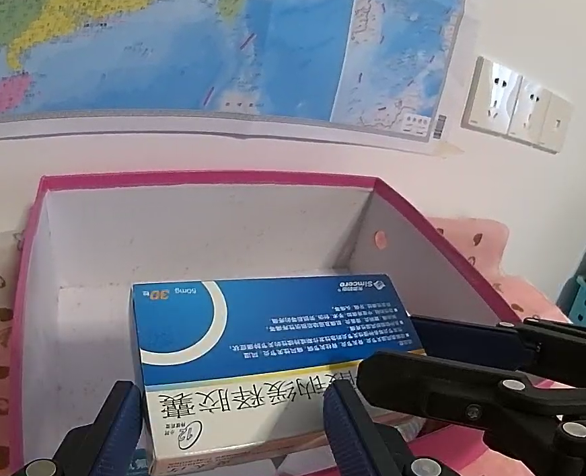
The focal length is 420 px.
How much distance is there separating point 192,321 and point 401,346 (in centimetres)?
7.7

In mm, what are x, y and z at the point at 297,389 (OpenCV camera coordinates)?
(2, 46, 121)

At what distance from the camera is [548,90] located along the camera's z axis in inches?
18.53

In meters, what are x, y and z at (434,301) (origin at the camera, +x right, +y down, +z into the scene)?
(0.116, 0.049, 0.322)

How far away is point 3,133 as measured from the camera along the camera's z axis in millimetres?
255

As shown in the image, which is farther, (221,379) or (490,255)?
(490,255)

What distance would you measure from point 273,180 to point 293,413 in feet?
0.80

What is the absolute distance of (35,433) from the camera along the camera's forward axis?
138 millimetres

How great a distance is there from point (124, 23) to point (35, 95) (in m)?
0.09

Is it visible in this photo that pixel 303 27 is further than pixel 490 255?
No

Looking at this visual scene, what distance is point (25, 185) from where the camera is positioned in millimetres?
283

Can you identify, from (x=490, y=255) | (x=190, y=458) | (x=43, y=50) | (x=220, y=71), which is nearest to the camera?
(x=190, y=458)

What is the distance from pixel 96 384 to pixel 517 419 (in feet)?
0.83

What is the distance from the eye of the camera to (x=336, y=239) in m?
0.40

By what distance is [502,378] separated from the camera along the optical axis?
0.10 metres

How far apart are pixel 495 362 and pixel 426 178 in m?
0.34

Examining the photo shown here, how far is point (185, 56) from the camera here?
0.29m

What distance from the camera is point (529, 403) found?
88 mm

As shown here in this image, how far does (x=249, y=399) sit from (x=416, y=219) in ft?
0.86

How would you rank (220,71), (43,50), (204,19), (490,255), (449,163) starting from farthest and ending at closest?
(490,255), (449,163), (220,71), (204,19), (43,50)

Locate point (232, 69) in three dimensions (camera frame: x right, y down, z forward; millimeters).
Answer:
(-45, -137, 313)

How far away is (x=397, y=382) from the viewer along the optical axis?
11.7cm

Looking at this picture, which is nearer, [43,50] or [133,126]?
[43,50]
